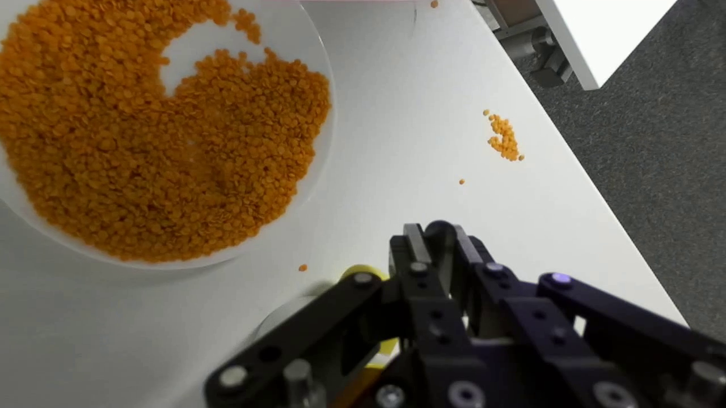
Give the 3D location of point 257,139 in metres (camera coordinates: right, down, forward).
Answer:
(-0.060, -0.039, 0.234)

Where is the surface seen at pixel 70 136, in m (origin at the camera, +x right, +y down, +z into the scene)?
(-0.150, -0.035, 0.203)

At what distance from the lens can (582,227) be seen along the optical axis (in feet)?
1.215

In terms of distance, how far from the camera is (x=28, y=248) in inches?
8.45

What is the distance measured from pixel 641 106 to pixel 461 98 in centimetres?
184.7

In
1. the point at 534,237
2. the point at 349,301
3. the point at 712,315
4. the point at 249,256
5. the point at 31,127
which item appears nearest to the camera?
the point at 349,301

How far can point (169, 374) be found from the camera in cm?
25.2

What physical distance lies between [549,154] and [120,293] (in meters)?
0.344

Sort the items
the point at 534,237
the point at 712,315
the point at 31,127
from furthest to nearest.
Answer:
the point at 712,315 → the point at 534,237 → the point at 31,127

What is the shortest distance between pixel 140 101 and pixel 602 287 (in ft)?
1.417

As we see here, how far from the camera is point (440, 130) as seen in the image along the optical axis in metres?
0.299

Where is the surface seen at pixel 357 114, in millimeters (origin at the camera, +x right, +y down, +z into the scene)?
(0, -62, 273)

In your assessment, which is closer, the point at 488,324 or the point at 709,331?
the point at 488,324

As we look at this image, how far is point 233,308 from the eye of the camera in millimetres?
261

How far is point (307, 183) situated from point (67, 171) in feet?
0.427

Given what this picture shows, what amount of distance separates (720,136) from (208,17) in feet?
8.432

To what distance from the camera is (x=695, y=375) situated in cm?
8.2

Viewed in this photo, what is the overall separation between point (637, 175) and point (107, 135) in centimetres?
208.1

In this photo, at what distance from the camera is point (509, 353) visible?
9.0 centimetres

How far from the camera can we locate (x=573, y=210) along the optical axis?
0.363 m

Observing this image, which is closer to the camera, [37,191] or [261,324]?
[37,191]

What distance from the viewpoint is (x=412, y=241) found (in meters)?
0.149
